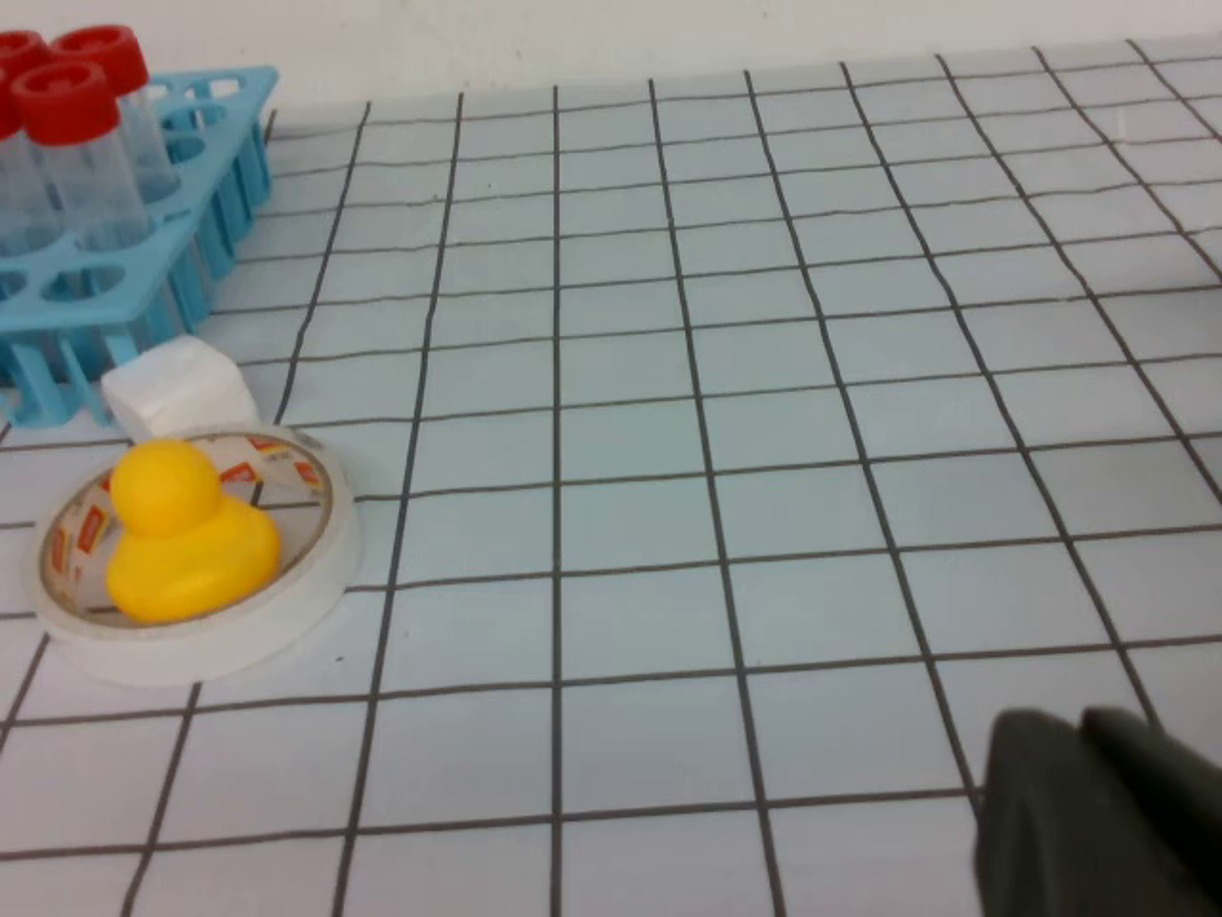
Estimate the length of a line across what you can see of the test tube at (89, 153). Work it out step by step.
Real size ~ 2.3 cm
Edge pixels: (46, 171), (120, 141)
Size in pixels = sqrt((120 - 46)**2 + (171 - 141)**2) = 80 px
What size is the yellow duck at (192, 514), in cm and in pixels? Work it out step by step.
Real size ~ 4.5 cm
Edge pixels: (192, 446), (192, 616)
Size in pixels = 616 - 446 = 170 px
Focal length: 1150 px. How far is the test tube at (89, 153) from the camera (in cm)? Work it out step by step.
Depth = focal length * real size / size in pixels = 1150 * 2.3 / 80 = 33.1 cm
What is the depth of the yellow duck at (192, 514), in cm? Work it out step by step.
Depth = focal length * real size / size in pixels = 1150 * 4.5 / 170 = 30.4 cm
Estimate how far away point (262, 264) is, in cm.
43.7
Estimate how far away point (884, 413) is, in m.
0.354
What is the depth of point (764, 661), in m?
0.285
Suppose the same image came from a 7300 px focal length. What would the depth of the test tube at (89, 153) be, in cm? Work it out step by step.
Depth = focal length * real size / size in pixels = 7300 * 2.3 / 80 = 209.9 cm
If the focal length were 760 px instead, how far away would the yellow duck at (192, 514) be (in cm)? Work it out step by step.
Depth = focal length * real size / size in pixels = 760 * 4.5 / 170 = 20.1 cm
